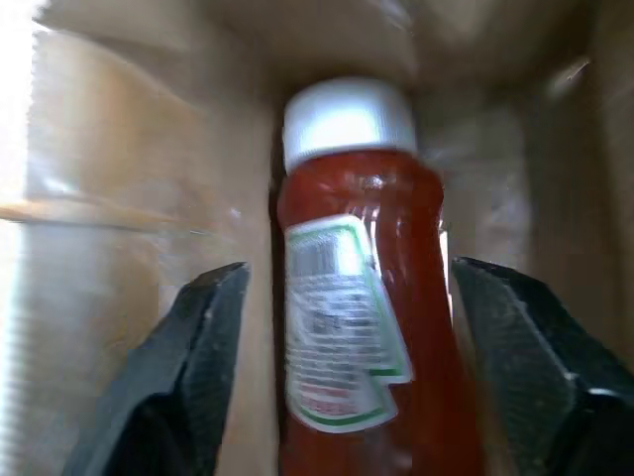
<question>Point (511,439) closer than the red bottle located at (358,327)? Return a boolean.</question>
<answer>true</answer>
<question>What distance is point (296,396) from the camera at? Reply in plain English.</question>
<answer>From where the picture was taken, point (296,396) is about 120 mm away.</answer>
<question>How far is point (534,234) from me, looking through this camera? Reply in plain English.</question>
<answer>The estimated depth of point (534,234) from the camera is 129 mm.</answer>
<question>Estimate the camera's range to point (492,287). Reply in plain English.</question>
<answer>The camera is separated from point (492,287) by 81 mm.</answer>
